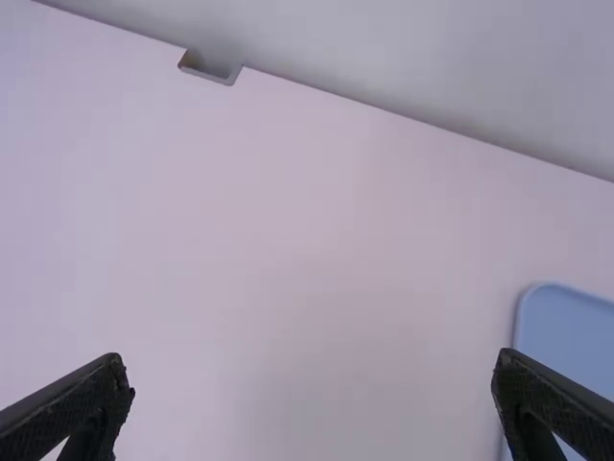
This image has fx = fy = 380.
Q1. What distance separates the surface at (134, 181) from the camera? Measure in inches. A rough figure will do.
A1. 14

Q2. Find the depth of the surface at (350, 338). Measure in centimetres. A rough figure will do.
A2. 31

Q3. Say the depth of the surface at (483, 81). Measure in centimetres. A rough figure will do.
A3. 36

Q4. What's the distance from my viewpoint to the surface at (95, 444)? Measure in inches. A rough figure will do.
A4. 3

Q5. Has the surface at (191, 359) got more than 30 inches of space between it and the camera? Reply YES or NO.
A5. NO

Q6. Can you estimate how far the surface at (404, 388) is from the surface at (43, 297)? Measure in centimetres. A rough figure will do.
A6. 30

